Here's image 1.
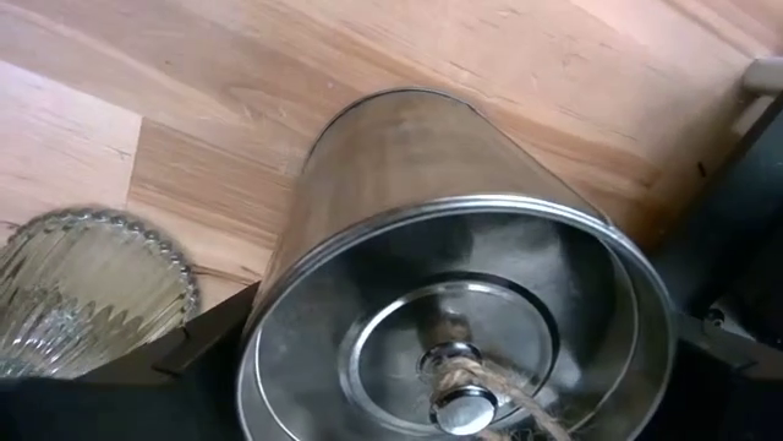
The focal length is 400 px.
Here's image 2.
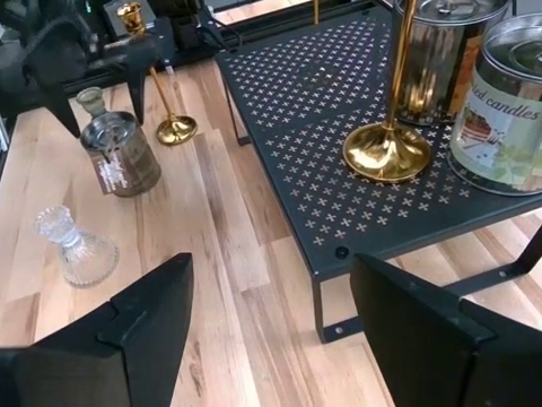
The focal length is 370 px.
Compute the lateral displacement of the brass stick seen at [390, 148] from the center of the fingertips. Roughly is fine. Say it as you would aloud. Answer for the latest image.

ten centimetres to the right

